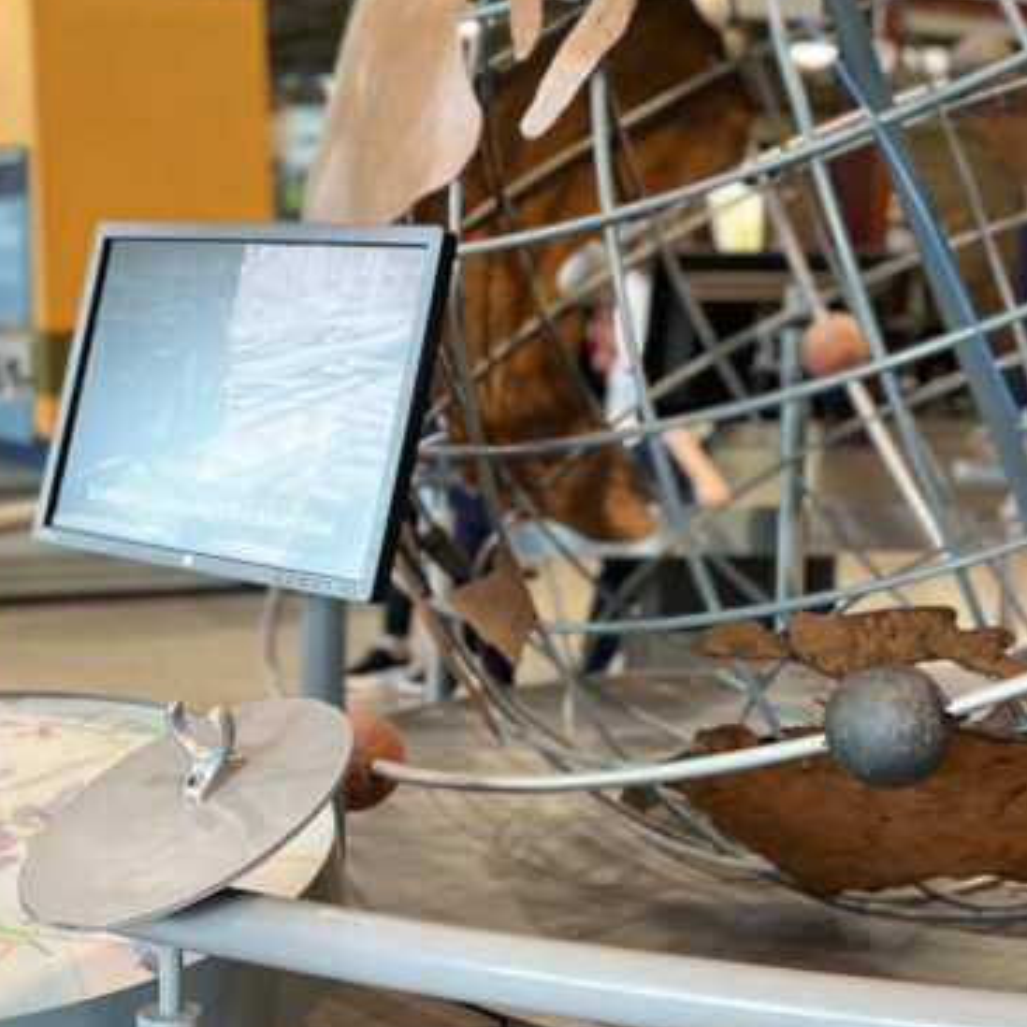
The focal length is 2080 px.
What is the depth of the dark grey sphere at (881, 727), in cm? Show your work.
Endpoints: (822, 726), (956, 726)
True span ≈ 9.2 cm
Span in pixels = 956 - 822 = 134 px
Depth = focal length · true span / span in pixels = 2080 · 9.2 / 134 = 142.8 cm
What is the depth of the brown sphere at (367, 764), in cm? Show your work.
Endpoints: (371, 711), (365, 810)
True span ≈ 10.1 cm
Span in pixels = √((371 - 365)² + (810 - 711)²) = 99 px
Depth = focal length · true span / span in pixels = 2080 · 10.1 / 99 = 212.2 cm
